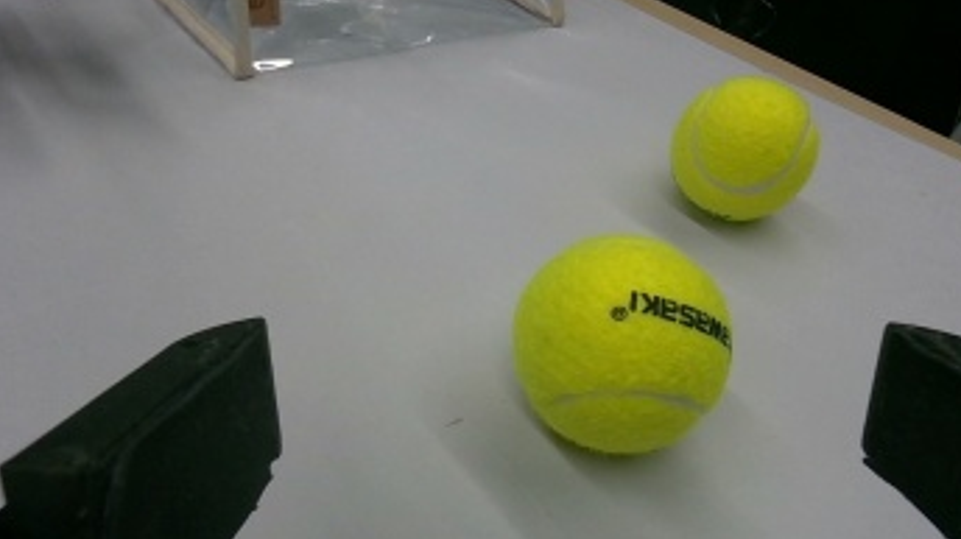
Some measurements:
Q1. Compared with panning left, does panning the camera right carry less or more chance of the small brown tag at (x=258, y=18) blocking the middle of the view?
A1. Less.

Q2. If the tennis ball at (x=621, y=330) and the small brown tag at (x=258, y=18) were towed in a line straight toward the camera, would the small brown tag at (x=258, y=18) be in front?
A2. No.

